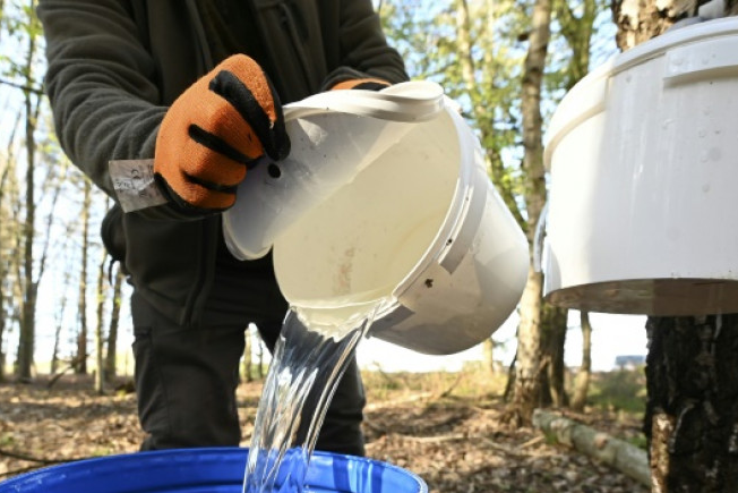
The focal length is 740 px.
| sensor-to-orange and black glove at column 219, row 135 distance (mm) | 640 |
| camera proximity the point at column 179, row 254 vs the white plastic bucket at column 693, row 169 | white plastic bucket at column 693, row 169 |
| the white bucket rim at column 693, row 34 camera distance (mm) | 704 |
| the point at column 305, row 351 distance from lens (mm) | 883 |
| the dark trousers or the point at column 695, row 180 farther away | dark trousers |
